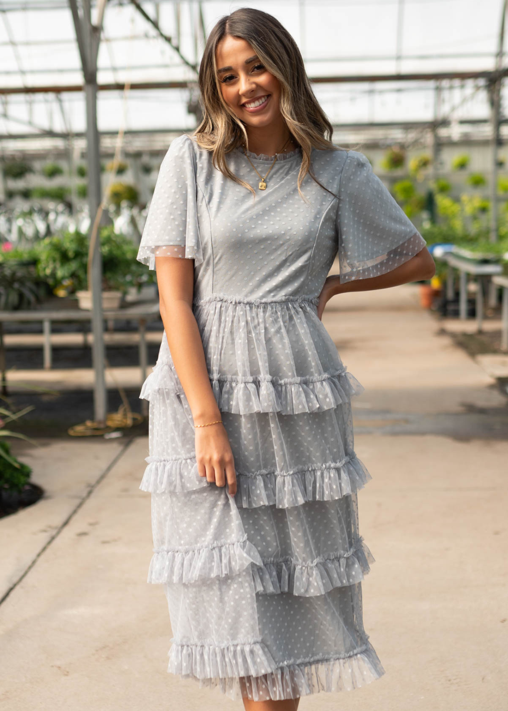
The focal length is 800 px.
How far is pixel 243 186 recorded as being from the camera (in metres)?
1.54

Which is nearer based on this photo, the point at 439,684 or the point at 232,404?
the point at 232,404

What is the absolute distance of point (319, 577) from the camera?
61.3 inches

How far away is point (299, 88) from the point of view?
1554 millimetres

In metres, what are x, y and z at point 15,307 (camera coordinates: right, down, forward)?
(-1.61, -0.33, 5.41)

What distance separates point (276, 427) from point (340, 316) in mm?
8973

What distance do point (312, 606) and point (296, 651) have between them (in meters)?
0.10

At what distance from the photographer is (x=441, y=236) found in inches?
483

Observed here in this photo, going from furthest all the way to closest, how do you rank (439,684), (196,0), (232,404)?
(196,0)
(439,684)
(232,404)

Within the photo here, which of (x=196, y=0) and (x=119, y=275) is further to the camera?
(x=196, y=0)

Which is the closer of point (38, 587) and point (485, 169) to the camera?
point (38, 587)

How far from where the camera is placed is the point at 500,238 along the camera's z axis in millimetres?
12250

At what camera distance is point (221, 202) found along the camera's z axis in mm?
1527

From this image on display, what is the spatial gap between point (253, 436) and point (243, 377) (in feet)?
0.38

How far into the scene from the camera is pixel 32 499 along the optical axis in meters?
3.72

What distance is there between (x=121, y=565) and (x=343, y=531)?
1557 millimetres

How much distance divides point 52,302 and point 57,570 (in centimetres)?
303

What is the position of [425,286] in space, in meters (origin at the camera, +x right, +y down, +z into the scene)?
(2.38, -0.96, 11.09)

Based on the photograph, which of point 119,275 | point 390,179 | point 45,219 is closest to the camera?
point 119,275

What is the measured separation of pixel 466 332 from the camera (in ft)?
28.0

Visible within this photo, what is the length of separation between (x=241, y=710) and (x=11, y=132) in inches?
696

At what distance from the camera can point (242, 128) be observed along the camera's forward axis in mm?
1534

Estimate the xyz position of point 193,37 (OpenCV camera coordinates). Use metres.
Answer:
(-0.76, -3.99, 10.03)
